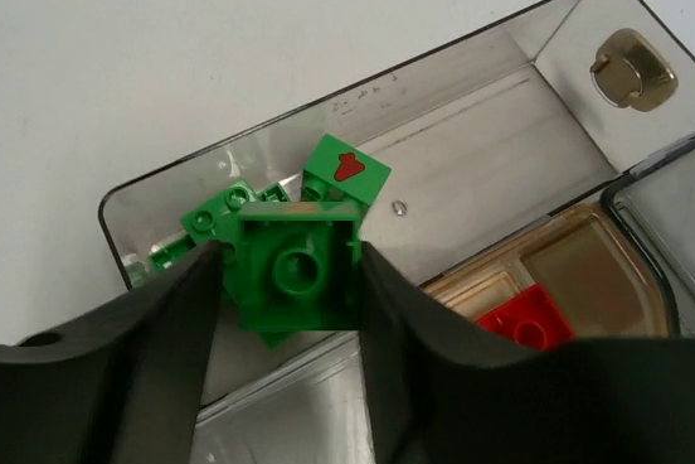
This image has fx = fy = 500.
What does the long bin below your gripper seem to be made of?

It seems to be made of clear plastic.

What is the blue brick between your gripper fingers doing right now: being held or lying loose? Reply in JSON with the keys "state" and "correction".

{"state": "being held", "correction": "The brick between the fingers is green, not blue."}

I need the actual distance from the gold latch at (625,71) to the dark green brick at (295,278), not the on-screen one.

7.3 inches.

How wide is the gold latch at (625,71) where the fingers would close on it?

1.2 inches.

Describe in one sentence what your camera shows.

A dark two-fingered gripper holds a toy brick above a clear bin with more bricks in it, with other containers alongside on a white surface.

